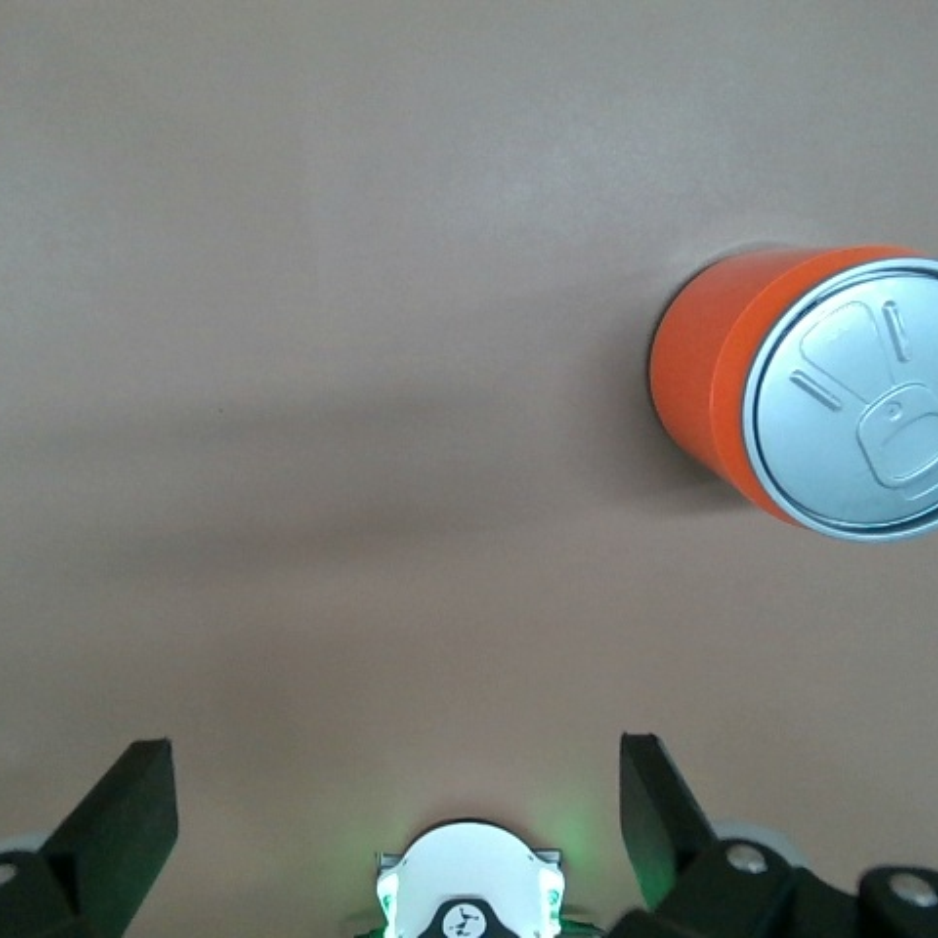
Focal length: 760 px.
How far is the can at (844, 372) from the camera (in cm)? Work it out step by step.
Physical span ≈ 15.9 cm
Endpoints: (795, 522), (886, 247)
Span in the image = √((886 - 795)² + (522 - 247)²) = 290 px
Distance from the camera = focal length · physical span / span in the image = 760 · 15.9 / 290 = 41.7 cm
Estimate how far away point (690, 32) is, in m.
0.554
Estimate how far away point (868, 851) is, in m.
0.732
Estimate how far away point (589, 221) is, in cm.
59.1
